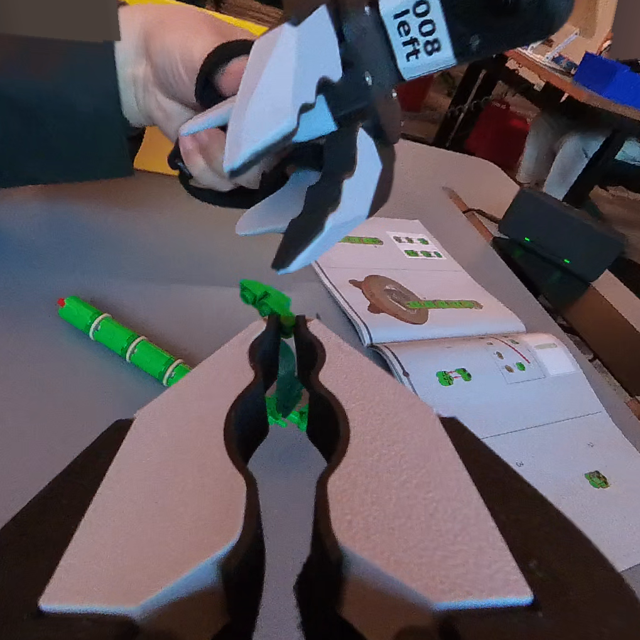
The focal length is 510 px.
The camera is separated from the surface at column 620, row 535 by 12.2 inches.
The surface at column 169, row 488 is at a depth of 3.0 inches.
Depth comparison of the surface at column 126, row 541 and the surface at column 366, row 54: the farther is the surface at column 366, row 54.
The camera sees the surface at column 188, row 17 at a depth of 10.6 inches.
